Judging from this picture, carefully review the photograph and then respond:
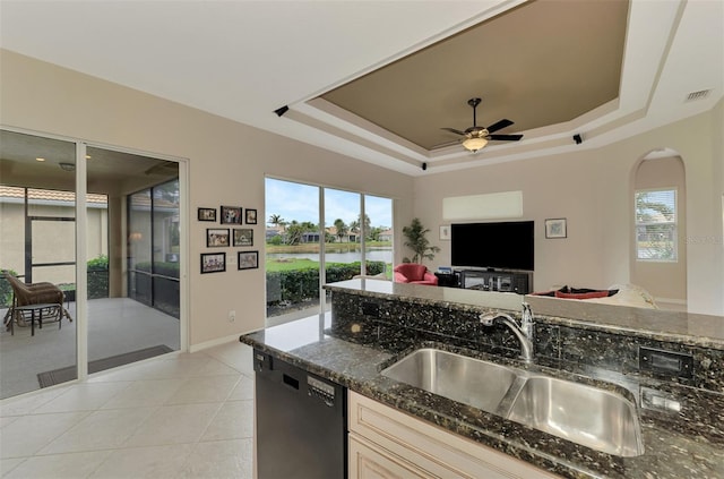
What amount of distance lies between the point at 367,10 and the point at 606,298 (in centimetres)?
294

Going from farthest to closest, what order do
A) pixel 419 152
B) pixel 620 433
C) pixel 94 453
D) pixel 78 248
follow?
pixel 419 152 > pixel 78 248 > pixel 94 453 > pixel 620 433

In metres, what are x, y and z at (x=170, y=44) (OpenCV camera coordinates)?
(-1.58, -1.61, 2.51)

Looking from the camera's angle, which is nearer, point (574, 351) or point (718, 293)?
point (574, 351)

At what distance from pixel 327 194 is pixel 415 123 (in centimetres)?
190

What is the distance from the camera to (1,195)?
102 inches

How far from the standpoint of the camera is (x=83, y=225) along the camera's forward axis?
2938mm

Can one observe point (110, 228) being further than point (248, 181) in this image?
No

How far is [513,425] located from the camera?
33.3 inches

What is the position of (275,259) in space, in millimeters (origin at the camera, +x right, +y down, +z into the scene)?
(-1321, 311, 4645)

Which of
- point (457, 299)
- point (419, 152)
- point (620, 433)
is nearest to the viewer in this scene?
point (620, 433)

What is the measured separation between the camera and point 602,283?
5.23m

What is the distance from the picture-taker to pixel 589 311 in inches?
51.3

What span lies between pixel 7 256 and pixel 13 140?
3.26 ft

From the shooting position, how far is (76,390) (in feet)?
8.92

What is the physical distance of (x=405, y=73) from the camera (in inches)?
135

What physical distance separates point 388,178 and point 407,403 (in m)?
6.12

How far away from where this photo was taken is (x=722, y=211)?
3357mm

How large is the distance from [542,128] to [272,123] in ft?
14.8

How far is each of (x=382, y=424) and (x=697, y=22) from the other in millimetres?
3293

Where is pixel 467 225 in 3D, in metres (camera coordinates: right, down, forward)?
(2.26, -0.29, 6.51)

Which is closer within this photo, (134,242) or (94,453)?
(94,453)

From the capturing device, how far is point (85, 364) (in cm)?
292
